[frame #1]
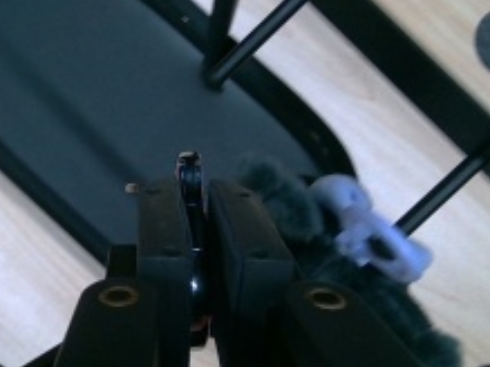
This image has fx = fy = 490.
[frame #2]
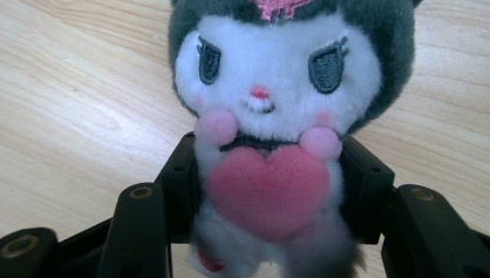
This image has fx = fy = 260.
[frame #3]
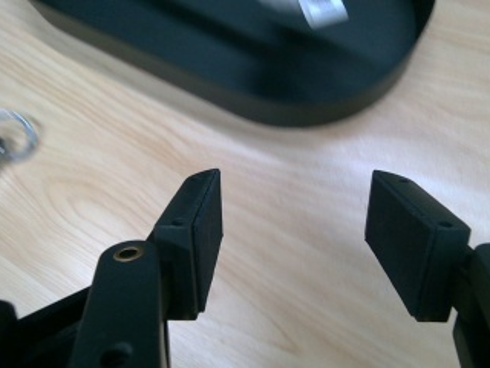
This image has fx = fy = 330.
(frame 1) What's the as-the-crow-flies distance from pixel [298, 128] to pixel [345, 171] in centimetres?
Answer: Around 4.0 cm.
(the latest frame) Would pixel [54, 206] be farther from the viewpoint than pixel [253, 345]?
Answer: Yep.
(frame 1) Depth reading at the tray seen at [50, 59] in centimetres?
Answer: 30.6 cm from the camera.
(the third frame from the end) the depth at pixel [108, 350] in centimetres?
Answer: That's 5.9 cm.
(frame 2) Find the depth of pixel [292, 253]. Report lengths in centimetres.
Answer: 7.3 cm or so.
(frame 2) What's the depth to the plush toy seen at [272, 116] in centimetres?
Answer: Looks like 7.6 cm.
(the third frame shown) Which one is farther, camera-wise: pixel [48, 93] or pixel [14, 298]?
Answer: pixel [48, 93]
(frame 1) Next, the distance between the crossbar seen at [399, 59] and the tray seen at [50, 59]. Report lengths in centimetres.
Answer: About 23.9 cm.
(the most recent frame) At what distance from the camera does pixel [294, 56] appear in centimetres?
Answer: I'd say 20.8 cm.
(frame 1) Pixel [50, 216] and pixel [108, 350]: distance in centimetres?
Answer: Looks like 26.1 cm.
